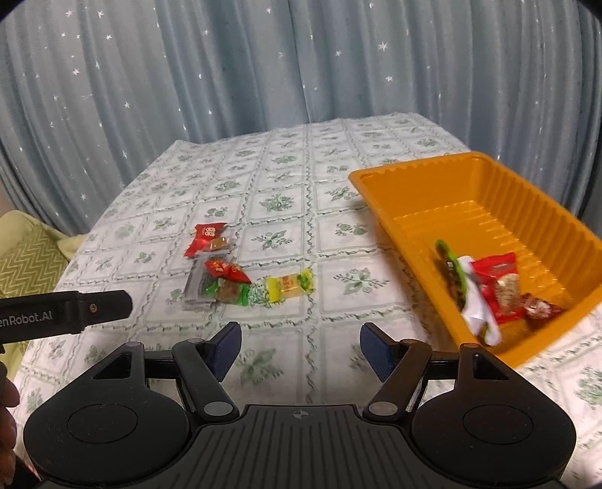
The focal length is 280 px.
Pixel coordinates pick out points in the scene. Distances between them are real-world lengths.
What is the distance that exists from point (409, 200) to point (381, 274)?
0.407 feet

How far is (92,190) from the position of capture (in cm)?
94.8

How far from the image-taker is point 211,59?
2.152ft

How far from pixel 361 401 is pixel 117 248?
46.0cm

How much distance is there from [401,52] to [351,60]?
155 mm

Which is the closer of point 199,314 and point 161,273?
point 199,314

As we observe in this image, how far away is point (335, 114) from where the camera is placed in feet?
2.61

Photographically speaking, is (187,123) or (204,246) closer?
(204,246)

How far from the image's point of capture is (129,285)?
1.124 ft

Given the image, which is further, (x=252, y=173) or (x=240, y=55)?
(x=240, y=55)

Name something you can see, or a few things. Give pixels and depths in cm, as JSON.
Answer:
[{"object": "orange tray", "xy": [488, 210], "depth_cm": 32.2}]

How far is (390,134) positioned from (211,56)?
574mm

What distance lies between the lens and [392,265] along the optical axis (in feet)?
0.95

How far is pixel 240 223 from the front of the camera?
40.2 centimetres

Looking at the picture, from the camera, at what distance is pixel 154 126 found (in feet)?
2.57

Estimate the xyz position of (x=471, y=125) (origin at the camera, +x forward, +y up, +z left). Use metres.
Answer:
(0.781, 0.480, -0.609)

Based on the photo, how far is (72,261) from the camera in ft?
1.45

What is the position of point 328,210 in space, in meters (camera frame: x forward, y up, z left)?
(0.388, 0.070, -0.039)
